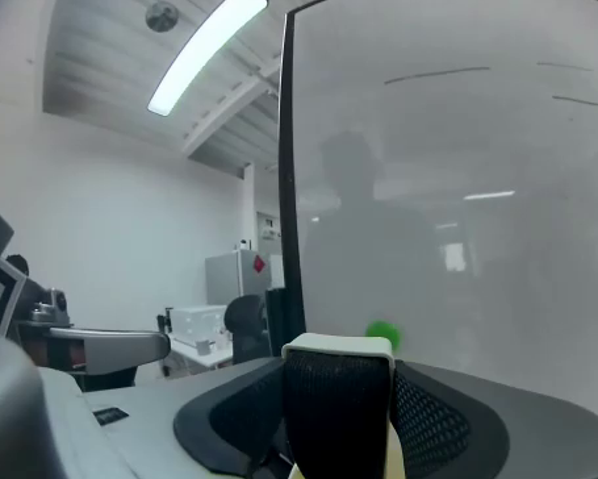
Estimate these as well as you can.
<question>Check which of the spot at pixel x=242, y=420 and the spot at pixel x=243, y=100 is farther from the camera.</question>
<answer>spot at pixel x=243, y=100</answer>
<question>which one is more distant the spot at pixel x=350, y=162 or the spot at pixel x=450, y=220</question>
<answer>spot at pixel x=350, y=162</answer>
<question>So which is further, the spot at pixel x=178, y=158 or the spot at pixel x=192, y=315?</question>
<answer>spot at pixel x=178, y=158</answer>
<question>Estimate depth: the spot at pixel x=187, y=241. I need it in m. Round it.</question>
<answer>2.3</answer>
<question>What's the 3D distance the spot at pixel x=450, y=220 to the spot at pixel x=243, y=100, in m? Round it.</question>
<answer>2.1</answer>
